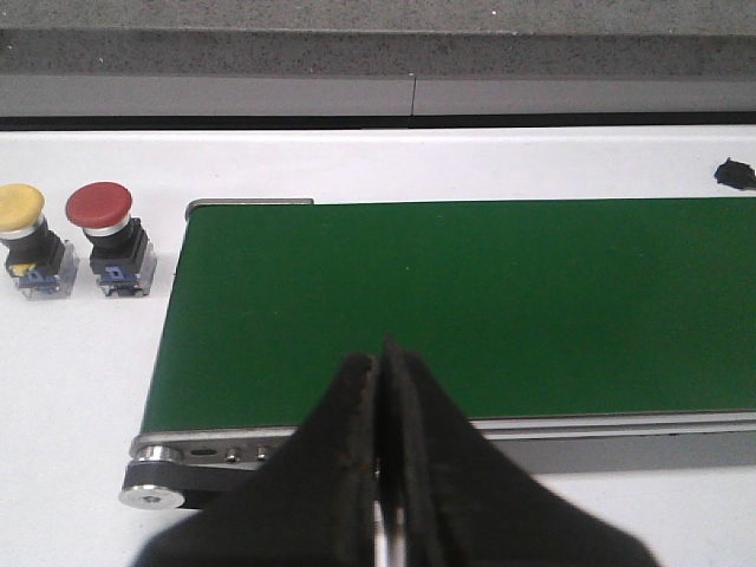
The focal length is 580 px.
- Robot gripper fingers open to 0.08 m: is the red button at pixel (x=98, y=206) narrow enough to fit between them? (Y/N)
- Y.
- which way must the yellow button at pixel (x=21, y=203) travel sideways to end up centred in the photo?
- Right.
